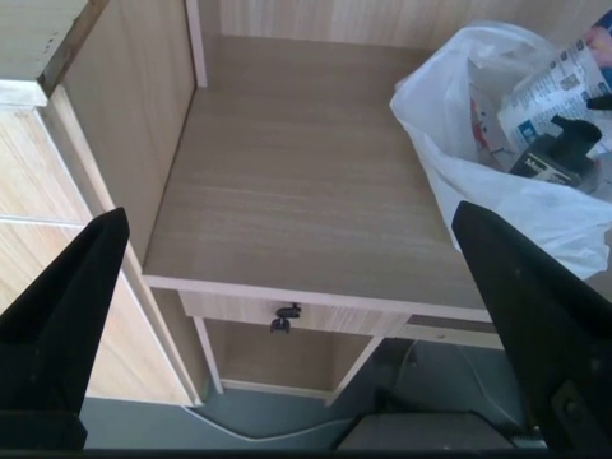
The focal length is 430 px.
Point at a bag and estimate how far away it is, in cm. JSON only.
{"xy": [495, 51], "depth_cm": 53.8}
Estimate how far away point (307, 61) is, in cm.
66.4
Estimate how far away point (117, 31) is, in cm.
33.6
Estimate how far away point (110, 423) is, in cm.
100.5
